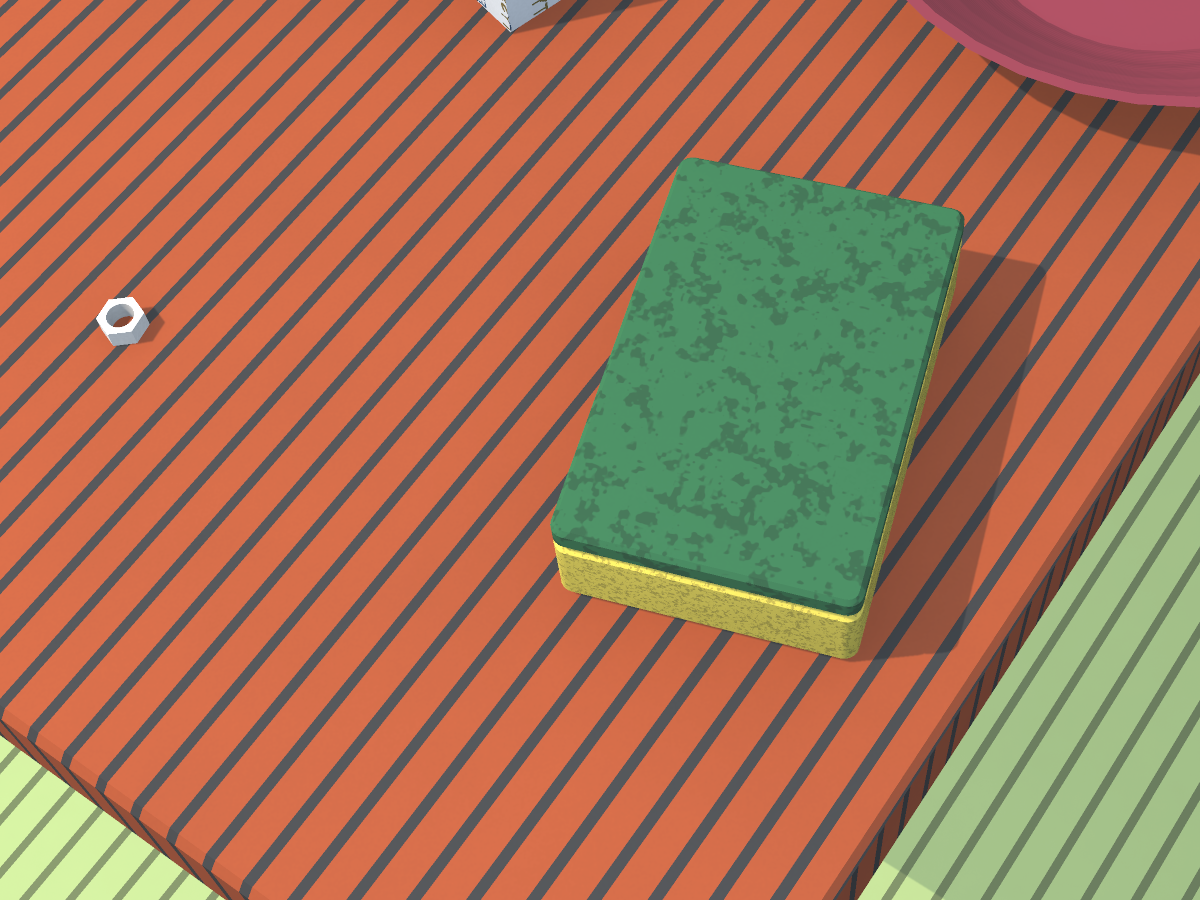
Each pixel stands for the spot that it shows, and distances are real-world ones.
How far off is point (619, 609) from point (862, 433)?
62 mm

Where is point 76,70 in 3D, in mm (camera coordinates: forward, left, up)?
(497, 131, 95)

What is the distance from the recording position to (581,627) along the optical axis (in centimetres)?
41.0

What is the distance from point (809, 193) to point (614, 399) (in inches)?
2.59

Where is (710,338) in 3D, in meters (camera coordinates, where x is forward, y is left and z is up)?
(0.411, -0.023, 0.023)

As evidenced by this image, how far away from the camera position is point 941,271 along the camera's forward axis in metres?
0.415

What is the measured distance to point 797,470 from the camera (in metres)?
0.394

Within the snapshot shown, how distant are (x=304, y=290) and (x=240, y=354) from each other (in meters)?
0.022

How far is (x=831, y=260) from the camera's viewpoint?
0.418 meters

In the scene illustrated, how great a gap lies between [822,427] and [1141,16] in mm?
152

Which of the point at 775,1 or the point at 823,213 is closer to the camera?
the point at 823,213

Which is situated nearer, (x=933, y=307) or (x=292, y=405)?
(x=933, y=307)

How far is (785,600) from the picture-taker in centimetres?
38.5

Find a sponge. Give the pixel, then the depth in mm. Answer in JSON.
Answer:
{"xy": [761, 406], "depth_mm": 402}

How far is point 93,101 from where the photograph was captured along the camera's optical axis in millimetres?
492

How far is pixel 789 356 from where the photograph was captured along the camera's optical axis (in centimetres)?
40.7

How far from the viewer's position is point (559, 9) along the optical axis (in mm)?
496

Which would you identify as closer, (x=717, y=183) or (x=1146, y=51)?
(x=717, y=183)
